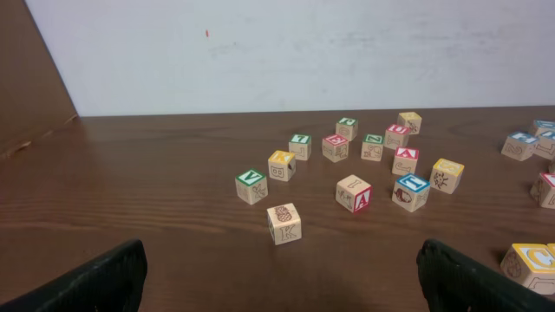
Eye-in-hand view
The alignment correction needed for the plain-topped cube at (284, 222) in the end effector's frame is 0.5 cm right and 11.9 cm down.
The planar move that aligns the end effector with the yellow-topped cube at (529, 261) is 21.4 cm right and 11.3 cm down.
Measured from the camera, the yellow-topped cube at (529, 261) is 23.8 cm away.
